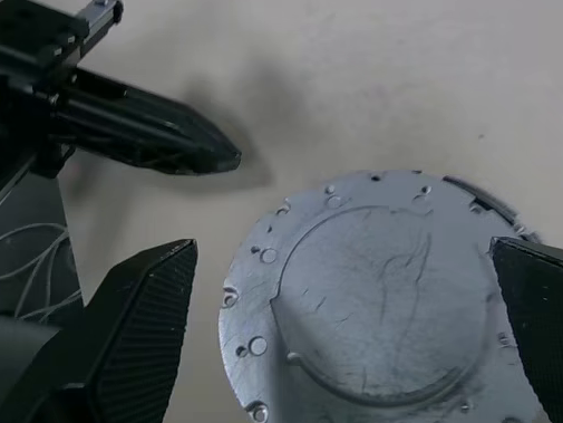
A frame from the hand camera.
(1) Give me the direct distance from the point at (227,51) to the lid at (372,307). I need it in millimetres. Number only.
Solution: 198
(2) What is the depth value of the lid at (372,307)? I need it in millimetres. Number only.
Solution: 129
(3) How far away from the viewer does the point at (335,295) sit? I need it in millimetres. Number only.
Solution: 134
(4) Need the camera-distance difference: the point at (227,51) minus the point at (440,155). I need it in millimetres. Number only.
Solution: 63
